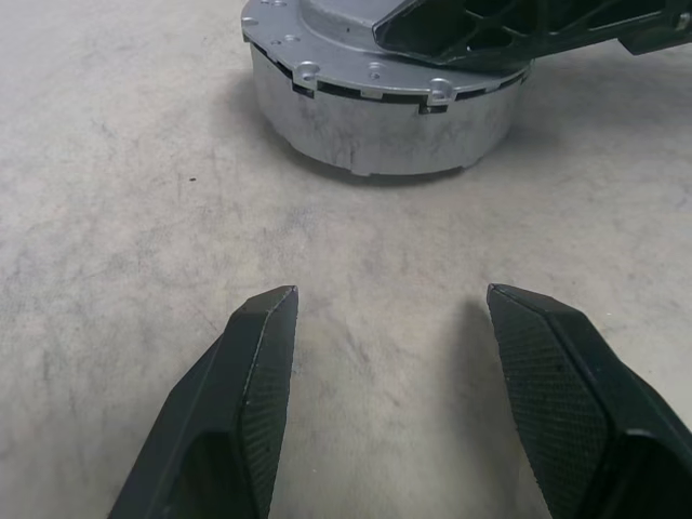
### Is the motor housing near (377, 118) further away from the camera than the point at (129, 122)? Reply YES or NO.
NO

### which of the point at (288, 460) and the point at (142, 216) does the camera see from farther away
point at (142, 216)

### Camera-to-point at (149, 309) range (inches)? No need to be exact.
4

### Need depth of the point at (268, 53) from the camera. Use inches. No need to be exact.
4

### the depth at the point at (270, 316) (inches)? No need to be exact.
4

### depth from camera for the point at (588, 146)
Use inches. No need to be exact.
5

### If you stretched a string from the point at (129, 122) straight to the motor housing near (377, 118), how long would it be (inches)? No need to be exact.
3

